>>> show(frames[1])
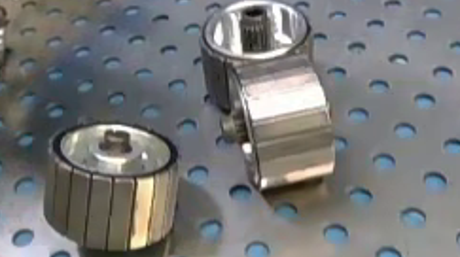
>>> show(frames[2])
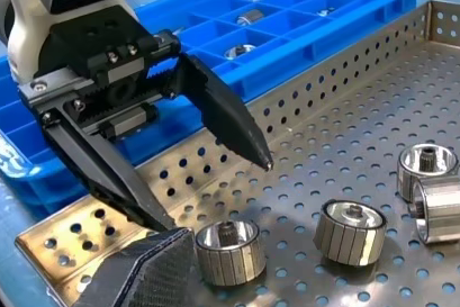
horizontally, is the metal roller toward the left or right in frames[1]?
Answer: left
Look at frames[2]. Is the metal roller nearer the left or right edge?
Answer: right
